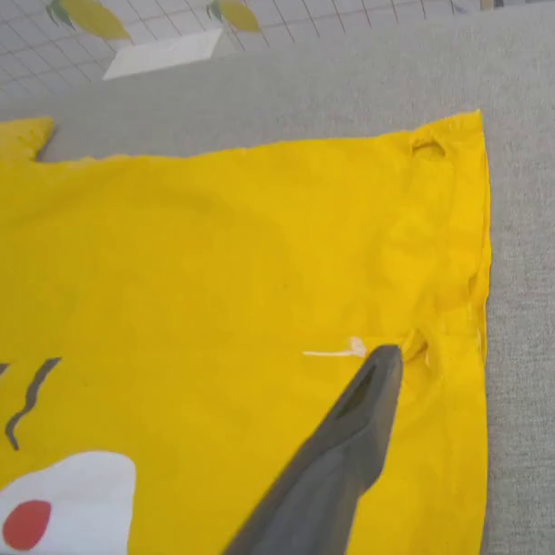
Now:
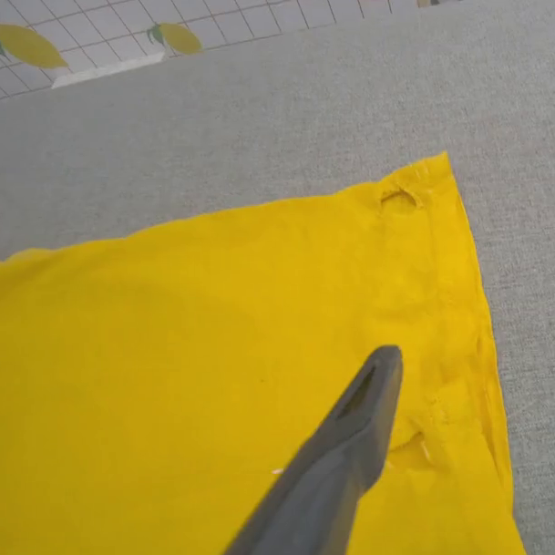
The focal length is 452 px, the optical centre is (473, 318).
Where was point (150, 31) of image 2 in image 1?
[209, 7]
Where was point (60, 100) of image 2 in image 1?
[110, 98]
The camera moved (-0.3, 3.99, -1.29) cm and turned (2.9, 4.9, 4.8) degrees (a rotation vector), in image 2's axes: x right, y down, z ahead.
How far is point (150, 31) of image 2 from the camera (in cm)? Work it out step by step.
In image 1: (209, 7)
Lens distortion: too large to triangulate
Depth ~ 74.4 cm
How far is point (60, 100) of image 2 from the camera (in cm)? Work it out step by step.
In image 1: (110, 98)
Lens distortion: too large to triangulate
Depth ~ 32.9 cm
